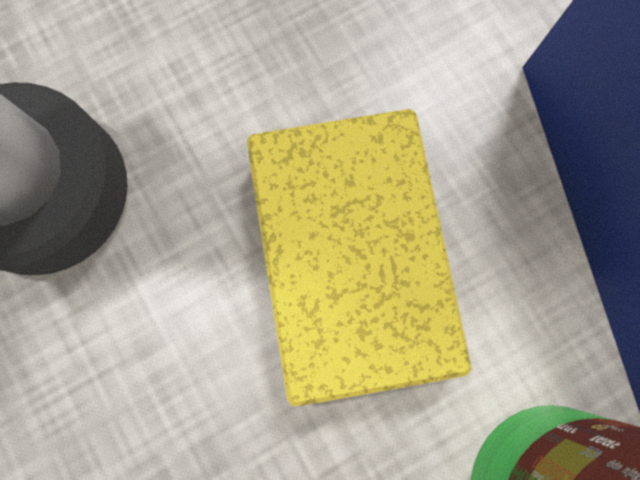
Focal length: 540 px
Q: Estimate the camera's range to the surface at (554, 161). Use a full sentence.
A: Seen from the camera, the surface at (554, 161) lies at a depth of 26.1 cm.
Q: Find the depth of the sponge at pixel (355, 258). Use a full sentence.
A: The distance between the camera and the sponge at pixel (355, 258) comes out to 22.0 cm.
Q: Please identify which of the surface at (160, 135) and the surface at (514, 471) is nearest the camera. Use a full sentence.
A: Looking at the surface at (160, 135) and the surface at (514, 471), the camera sits closer to the surface at (514, 471).
